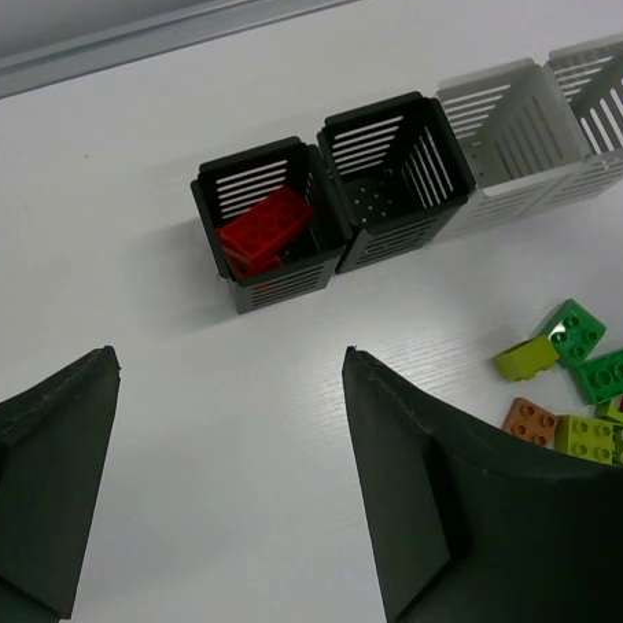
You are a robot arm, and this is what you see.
Operator: Would the green brick @ column 608, row 376 need to be nudged right or left to be horizontally centred in the image?
Robot: left
Operator: Advancing 10 cm: do the gripper fingertips stop short of the green brick @ column 608, row 376?
Robot: yes
